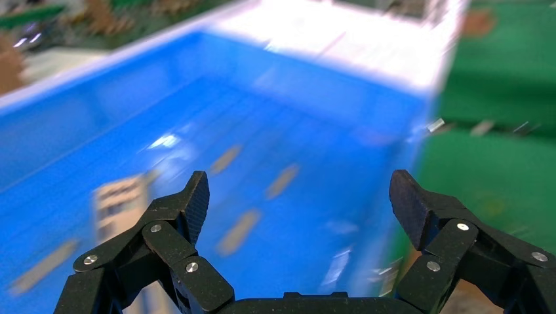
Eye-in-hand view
What distance separates the surface at (x=83, y=178) from the camera in cm?
Answer: 29.0
Estimate the camera's range to the surface at (x=370, y=44). (in cm)
Answer: 54.4
How far apart, point to point, are the surface at (x=506, y=222) and the surface at (x=539, y=55) in cm?
Answer: 96.3
